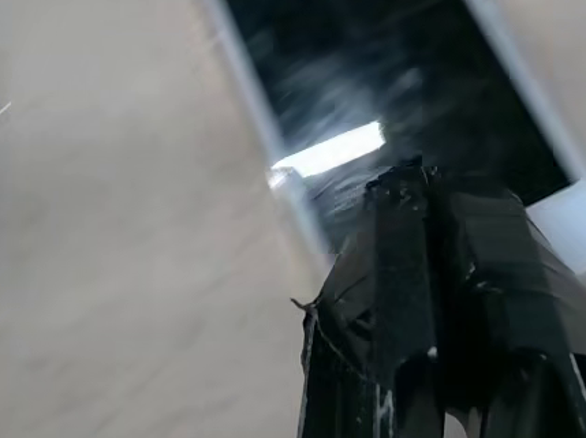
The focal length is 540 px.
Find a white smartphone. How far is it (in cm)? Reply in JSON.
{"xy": [373, 56], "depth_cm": 11.4}
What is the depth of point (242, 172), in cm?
10.7
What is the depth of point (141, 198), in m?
0.11
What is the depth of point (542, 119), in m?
0.11
